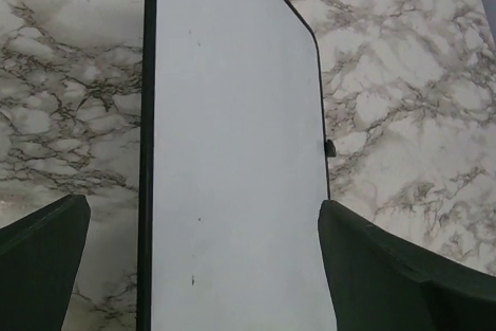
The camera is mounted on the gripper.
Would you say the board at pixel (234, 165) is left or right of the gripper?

Should be right.

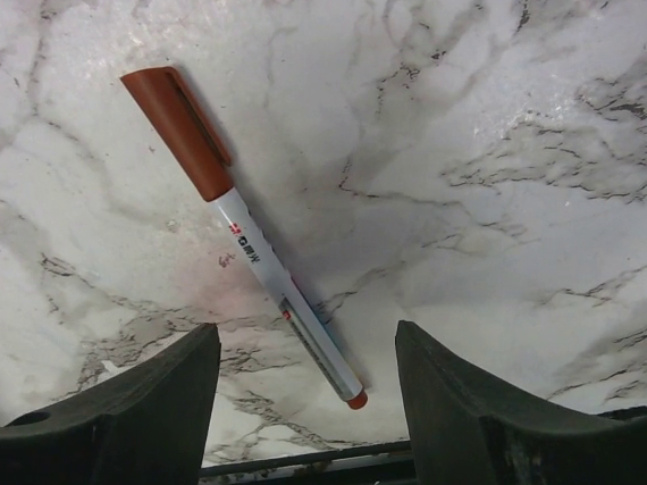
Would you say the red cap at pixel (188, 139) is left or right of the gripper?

Should be left.

